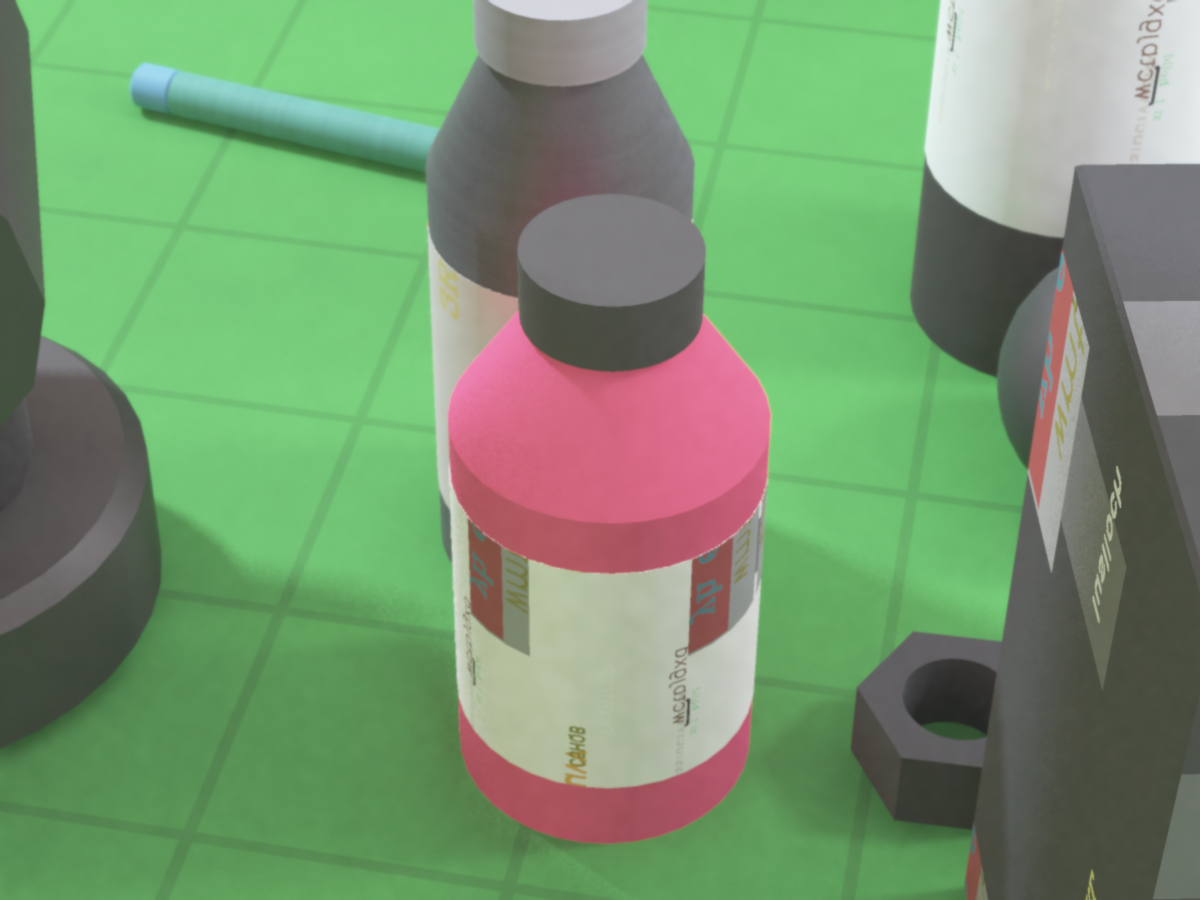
**Question:** distance camera the nut near (914, 700)
In millimeters, please. No need to be exact.
**Answer:** 485

**Question:** Do you think the pen near (282, 116) or the bottle near (607, 533) is closer to the camera?
**Answer:** bottle

**Question:** Relative to the camera, is pixel (694, 445) farther off than pixel (142, 391)? Reply YES or NO.
**Answer:** NO

**Question:** Pixel (414, 203) is further than pixel (1119, 96) by how much? In millimeters, please. No need to be exact.
**Answer:** 99

**Question:** Work out which of pixel (1018, 837) and pixel (1145, 604) is closer to the camera.
**Answer:** pixel (1145, 604)

**Question:** Estimate depth: pixel (924, 407). In millimeters, please. No need to be exact.
**Answer:** 562

